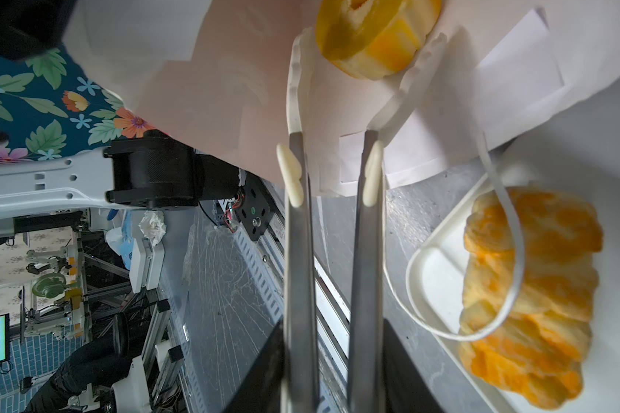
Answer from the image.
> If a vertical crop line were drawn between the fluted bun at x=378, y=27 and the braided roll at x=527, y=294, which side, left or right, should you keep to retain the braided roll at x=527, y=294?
Right.
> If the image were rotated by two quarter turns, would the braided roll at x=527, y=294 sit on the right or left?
Left.
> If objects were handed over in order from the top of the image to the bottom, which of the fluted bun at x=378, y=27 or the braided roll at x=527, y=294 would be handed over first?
The fluted bun.
